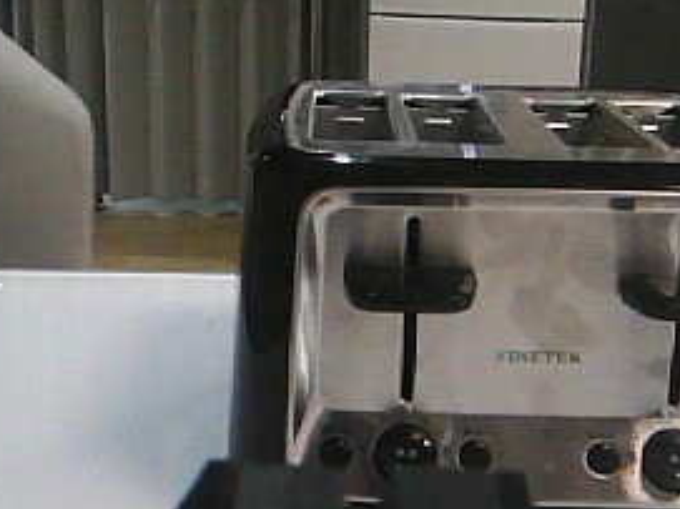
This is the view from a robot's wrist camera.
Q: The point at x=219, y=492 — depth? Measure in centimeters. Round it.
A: ~11 cm
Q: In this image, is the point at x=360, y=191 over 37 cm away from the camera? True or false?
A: true
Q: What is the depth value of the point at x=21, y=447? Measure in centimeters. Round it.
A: ~63 cm
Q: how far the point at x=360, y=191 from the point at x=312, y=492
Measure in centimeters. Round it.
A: ~39 cm
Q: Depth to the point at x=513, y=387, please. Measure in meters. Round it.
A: ~0.52 m
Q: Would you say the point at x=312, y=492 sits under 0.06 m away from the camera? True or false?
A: false
